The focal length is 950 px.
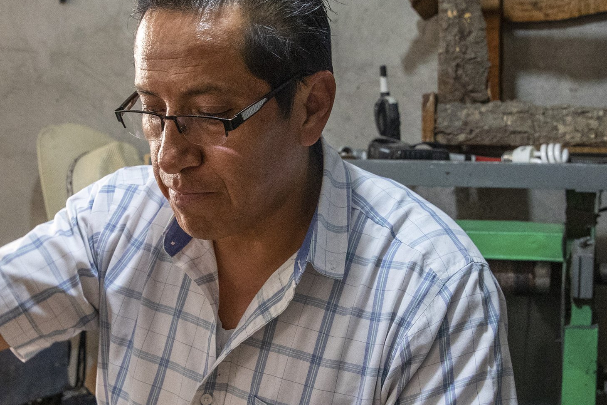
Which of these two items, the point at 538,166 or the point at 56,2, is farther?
the point at 56,2

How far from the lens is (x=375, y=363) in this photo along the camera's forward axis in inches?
50.8

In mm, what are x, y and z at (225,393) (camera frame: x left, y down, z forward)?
(111, 273, 1344)

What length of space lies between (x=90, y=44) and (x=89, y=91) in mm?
157

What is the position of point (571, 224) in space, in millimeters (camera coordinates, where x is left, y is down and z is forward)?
(-599, 52, 2141)

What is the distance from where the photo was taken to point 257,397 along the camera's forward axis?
133 centimetres

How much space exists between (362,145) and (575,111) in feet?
2.57

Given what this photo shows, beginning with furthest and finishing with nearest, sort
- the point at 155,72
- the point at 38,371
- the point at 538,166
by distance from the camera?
the point at 38,371 → the point at 538,166 → the point at 155,72

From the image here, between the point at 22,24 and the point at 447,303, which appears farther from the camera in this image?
the point at 22,24

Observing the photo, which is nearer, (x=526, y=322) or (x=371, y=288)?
(x=371, y=288)

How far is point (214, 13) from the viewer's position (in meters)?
1.23

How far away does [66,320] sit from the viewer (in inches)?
58.1

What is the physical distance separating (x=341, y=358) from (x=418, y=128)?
5.47 ft

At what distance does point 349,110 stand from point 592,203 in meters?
1.02

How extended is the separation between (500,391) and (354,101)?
1.80m

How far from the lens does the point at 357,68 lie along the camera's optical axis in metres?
2.95

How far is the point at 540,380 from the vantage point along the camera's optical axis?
92.4 inches

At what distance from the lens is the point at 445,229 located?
4.67 feet

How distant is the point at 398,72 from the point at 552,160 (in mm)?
806

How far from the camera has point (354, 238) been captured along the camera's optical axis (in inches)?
54.9

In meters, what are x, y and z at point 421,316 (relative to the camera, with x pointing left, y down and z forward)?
(-0.16, 0.16, 1.29)

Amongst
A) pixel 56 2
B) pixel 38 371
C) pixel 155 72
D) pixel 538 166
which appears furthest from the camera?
pixel 56 2

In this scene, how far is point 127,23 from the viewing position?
311cm
